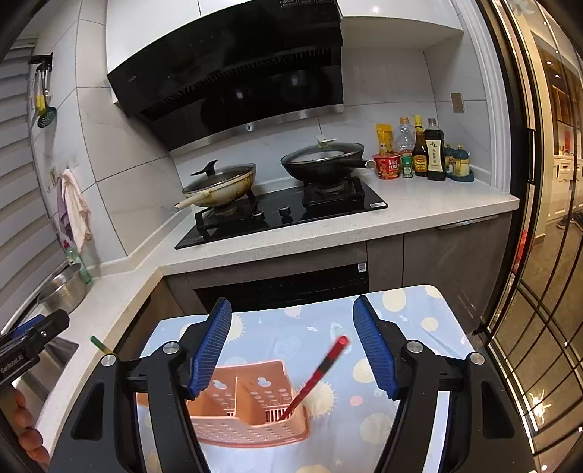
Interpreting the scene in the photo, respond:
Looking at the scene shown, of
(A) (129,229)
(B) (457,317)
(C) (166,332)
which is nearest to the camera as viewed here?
(C) (166,332)

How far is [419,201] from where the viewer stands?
0.674 metres

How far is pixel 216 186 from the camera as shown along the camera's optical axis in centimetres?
77.4

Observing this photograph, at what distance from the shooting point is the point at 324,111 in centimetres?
93.7

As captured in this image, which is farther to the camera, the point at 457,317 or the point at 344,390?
the point at 457,317

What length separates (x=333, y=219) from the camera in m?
0.694

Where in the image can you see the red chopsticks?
(317, 374)

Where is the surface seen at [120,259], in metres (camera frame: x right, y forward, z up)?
(-0.646, 0.696, -0.079)

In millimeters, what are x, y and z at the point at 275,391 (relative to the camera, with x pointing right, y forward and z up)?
(-20, 244, -197)

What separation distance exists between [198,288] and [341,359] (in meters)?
0.568

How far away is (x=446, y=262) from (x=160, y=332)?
888 mm

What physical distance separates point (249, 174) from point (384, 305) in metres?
0.664

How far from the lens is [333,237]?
61.8 centimetres

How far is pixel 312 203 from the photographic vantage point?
82.1cm

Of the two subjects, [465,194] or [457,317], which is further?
[457,317]

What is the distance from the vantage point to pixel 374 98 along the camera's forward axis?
0.934 meters

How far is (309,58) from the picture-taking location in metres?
0.676

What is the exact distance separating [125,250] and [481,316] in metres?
1.603
